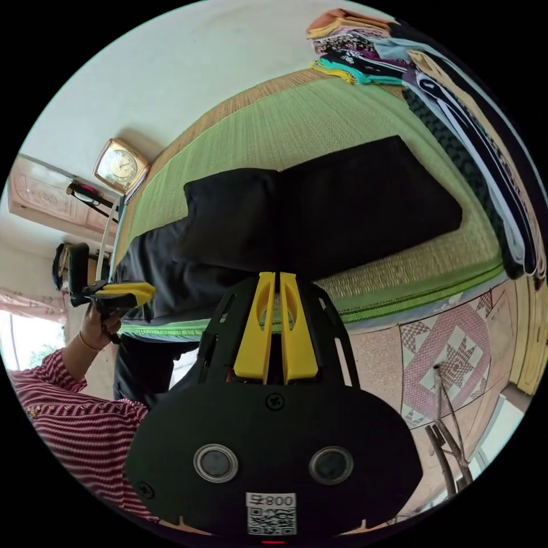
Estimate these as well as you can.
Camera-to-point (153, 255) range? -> 14.7 inches
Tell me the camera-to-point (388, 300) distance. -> 6.8 inches
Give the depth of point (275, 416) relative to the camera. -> 1.6 inches
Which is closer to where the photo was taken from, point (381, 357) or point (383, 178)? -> Point (383, 178)
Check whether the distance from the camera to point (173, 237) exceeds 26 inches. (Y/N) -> N
